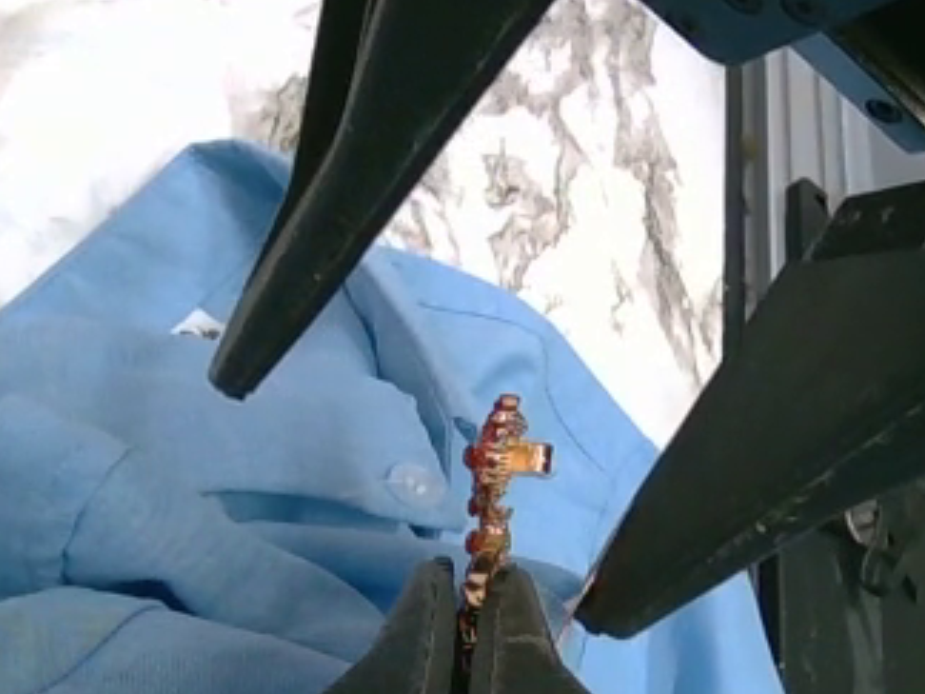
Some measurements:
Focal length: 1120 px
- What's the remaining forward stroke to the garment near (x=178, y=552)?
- Roughly 0.016 m
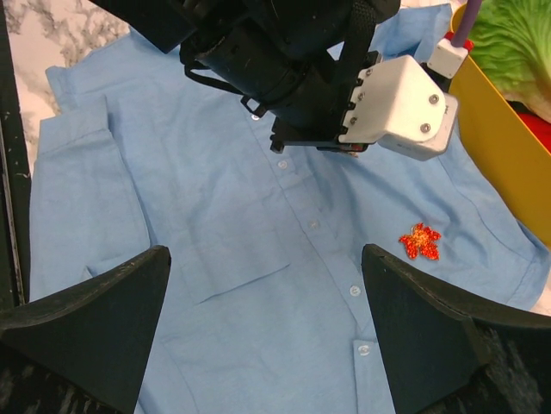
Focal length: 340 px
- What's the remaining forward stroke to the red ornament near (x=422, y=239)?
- Roughly 0.143 m
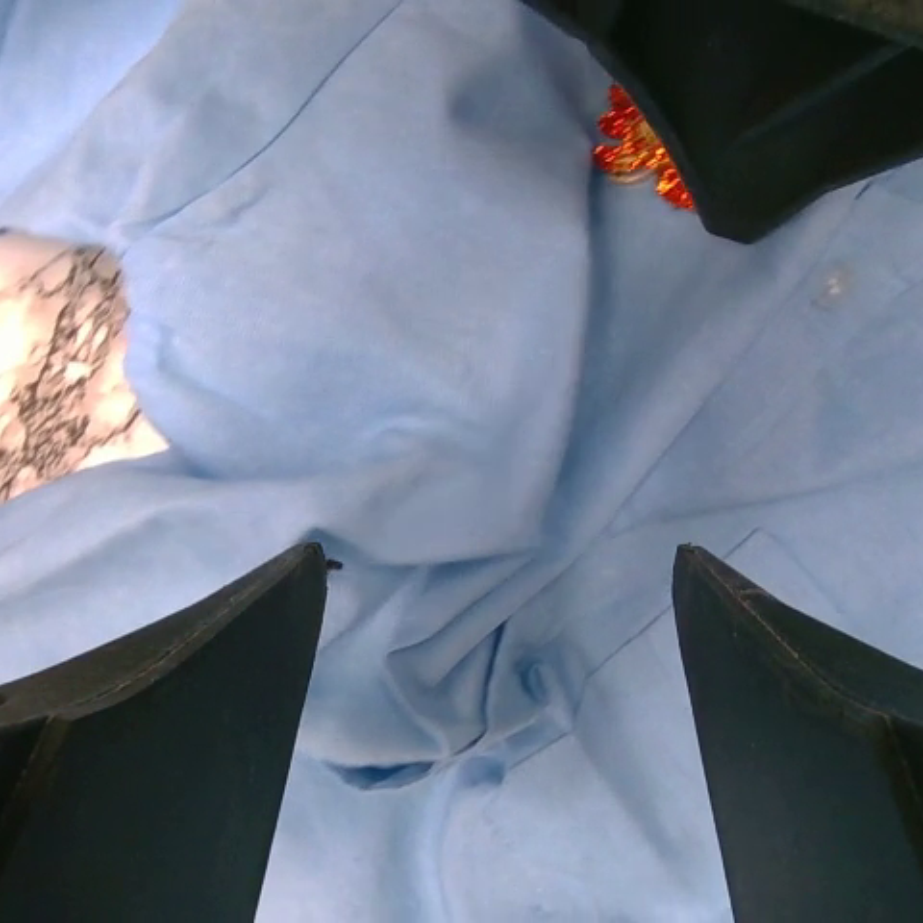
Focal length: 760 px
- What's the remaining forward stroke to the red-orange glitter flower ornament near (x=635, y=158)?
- Roughly 0.113 m
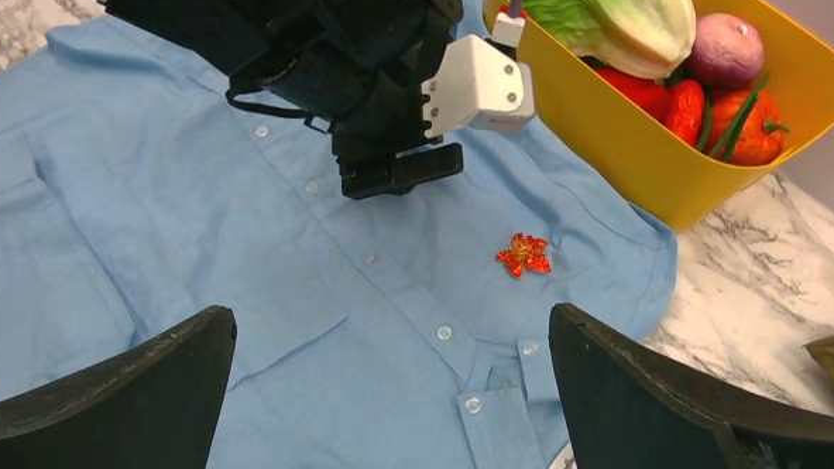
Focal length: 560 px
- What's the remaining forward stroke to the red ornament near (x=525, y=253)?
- Roughly 0.219 m
